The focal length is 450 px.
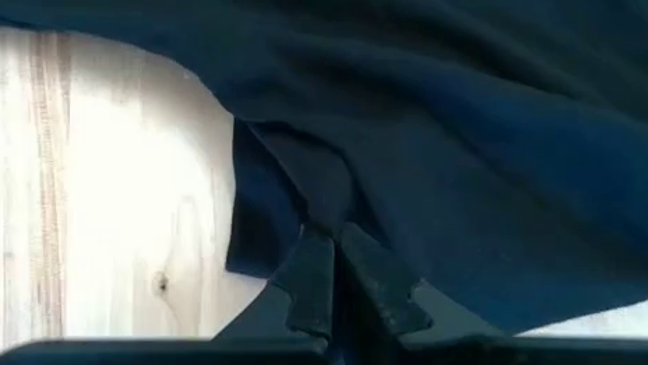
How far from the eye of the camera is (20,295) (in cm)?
12.9

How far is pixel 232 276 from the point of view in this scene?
5.70 inches

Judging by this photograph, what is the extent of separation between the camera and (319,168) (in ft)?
0.474

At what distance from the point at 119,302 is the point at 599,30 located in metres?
0.203

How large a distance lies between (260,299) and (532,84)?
144mm

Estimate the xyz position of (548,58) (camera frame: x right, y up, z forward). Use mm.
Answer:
(83, 47, 175)

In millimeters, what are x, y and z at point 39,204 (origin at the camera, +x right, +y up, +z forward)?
(-91, -7, 137)

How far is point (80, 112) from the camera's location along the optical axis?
0.146 meters

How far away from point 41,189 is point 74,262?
0.087 feet

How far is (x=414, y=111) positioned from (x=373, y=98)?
15mm

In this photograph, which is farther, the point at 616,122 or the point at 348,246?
the point at 616,122

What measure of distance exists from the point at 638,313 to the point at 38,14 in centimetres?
23.7

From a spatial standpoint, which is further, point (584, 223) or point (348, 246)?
point (584, 223)

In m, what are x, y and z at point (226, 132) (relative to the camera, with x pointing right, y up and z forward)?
(-0.034, 0.018, 0.156)

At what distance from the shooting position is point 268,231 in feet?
0.465

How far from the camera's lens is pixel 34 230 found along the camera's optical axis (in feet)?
0.442

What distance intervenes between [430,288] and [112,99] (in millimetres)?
127

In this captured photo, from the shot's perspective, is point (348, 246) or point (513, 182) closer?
point (348, 246)

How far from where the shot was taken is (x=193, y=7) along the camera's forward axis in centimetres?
15.1

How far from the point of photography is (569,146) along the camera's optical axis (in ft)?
0.520

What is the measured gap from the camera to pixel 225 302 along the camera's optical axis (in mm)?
142
